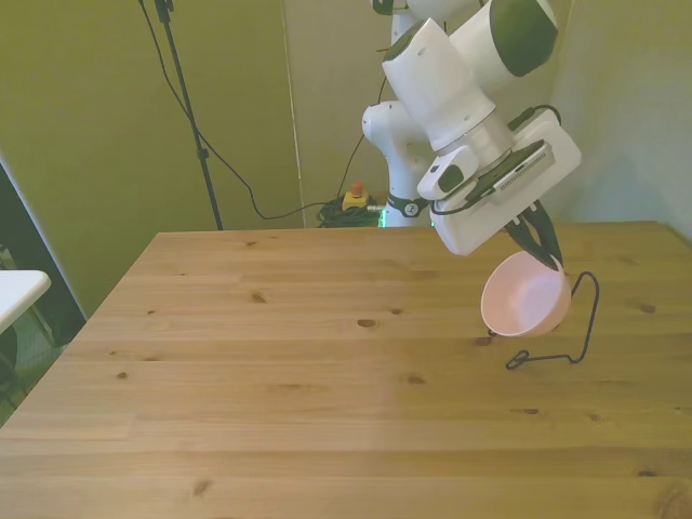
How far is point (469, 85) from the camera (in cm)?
47.8
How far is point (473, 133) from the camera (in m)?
0.482
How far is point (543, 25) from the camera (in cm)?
47.6
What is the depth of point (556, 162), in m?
0.525
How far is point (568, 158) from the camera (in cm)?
52.5
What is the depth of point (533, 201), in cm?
53.7
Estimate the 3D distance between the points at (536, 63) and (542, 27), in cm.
3.8
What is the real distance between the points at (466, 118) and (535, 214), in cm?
15.7
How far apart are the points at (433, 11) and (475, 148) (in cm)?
32.5
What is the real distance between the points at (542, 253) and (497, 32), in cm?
27.0
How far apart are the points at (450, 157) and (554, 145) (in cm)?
13.3
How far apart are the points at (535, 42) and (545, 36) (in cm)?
1.4
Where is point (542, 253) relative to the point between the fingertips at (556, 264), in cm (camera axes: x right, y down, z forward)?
-2.6, -1.4, -1.6
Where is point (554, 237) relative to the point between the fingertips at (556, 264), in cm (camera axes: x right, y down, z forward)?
-1.2, -3.5, -1.8
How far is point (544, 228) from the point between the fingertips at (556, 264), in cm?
5.7
